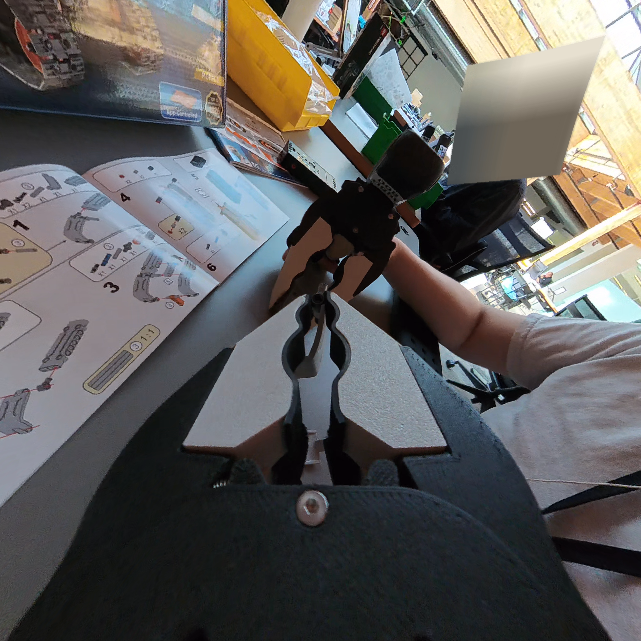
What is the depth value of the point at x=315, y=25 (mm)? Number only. 3561
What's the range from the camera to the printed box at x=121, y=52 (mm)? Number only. 203
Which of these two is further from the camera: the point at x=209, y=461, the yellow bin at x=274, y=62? yellow bin at x=274, y=62
